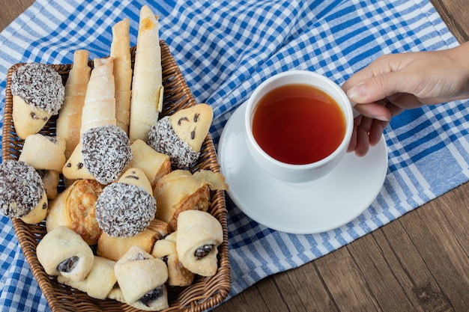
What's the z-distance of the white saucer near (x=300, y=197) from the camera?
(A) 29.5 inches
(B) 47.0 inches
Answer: A
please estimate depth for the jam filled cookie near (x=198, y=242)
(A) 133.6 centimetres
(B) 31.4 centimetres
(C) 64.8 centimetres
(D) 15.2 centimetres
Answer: C
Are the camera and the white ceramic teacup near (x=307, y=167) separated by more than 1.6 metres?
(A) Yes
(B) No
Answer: B
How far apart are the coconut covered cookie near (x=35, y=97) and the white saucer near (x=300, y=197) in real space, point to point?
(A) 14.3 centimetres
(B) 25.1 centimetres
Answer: B
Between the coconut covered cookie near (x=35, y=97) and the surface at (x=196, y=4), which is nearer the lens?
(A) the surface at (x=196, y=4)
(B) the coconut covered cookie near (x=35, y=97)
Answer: B
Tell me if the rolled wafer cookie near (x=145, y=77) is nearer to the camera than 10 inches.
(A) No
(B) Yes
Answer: A
